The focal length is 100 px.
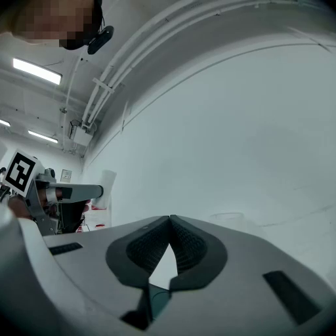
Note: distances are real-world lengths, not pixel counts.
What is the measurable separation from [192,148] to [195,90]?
482 mm

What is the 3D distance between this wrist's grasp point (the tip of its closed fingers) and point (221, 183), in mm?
366

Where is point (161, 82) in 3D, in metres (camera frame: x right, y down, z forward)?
(-0.097, -1.110, 1.043)

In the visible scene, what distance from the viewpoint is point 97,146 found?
239.6 centimetres

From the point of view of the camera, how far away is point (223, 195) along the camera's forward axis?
37.4 centimetres

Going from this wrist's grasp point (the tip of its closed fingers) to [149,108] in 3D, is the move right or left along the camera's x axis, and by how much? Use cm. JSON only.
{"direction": "left", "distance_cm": 20.1}

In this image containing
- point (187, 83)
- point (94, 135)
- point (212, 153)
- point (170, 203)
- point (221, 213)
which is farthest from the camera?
point (94, 135)

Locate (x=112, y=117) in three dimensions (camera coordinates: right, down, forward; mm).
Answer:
(-1314, -1189, 2017)

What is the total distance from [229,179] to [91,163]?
3.153 m

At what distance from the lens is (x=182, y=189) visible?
1.666 feet

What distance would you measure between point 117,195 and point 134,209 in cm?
35.0

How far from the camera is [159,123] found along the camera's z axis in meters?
0.766

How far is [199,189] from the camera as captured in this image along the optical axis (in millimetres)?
449

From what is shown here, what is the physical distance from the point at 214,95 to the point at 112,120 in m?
2.110

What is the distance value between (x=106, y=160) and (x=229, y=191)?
1.677 metres

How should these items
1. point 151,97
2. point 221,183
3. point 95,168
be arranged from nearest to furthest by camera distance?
point 221,183 < point 151,97 < point 95,168

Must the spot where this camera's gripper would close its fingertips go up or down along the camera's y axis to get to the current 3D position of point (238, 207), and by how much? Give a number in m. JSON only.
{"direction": "down", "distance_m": 0.104}

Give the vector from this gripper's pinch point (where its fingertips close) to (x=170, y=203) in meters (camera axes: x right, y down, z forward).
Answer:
(0.015, 0.149, 0.426)

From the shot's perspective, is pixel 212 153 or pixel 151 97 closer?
pixel 212 153

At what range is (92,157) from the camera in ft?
8.340

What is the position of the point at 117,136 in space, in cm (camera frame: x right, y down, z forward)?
(-76.2, -47.8, 137.6)

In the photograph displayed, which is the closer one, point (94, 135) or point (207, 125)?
point (207, 125)

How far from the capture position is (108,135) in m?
1.797

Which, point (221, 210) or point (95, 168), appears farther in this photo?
point (95, 168)

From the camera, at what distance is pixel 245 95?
1.211ft

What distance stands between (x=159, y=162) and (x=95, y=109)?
200.5cm

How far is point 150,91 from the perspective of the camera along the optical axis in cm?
116.7
